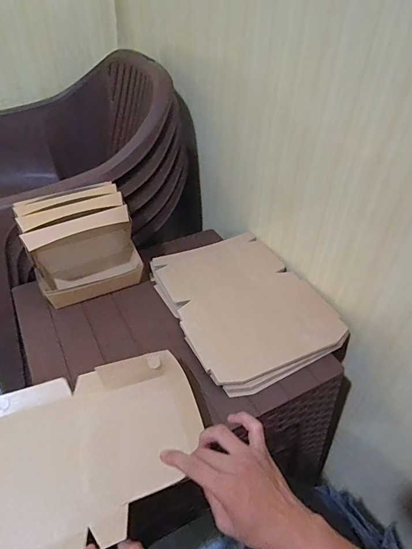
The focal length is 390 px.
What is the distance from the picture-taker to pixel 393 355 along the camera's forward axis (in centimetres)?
61.5

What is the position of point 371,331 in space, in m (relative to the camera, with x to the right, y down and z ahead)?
(0.274, 0.094, 0.640)

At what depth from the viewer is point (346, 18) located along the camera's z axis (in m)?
0.499

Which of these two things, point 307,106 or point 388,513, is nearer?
point 307,106

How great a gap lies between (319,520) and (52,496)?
31.8cm

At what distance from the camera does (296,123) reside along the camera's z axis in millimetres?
634

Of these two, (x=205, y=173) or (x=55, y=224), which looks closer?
(x=55, y=224)

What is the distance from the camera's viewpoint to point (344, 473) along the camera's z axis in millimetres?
820

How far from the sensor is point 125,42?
1.111 meters

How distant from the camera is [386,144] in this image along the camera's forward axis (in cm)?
50.7

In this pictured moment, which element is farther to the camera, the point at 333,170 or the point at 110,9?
the point at 110,9

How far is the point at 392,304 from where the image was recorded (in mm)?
581

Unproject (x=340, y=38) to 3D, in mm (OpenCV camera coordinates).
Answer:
(179, -314, 516)

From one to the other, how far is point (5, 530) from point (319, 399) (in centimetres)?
46.6

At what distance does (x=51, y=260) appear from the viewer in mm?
755

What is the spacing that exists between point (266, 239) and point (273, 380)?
32.1 cm

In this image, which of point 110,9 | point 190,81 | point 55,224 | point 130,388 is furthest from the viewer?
point 110,9

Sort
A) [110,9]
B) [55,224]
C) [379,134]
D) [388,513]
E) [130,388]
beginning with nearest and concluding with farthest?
1. [379,134]
2. [130,388]
3. [55,224]
4. [388,513]
5. [110,9]

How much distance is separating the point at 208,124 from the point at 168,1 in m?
0.292

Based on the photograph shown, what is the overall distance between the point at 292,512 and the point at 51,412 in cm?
35.2

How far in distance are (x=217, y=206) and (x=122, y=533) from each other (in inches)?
27.55

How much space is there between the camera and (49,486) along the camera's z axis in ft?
1.598

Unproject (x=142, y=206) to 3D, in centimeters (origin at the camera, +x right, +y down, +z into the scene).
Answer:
(-13.8, -14.9, 84.5)
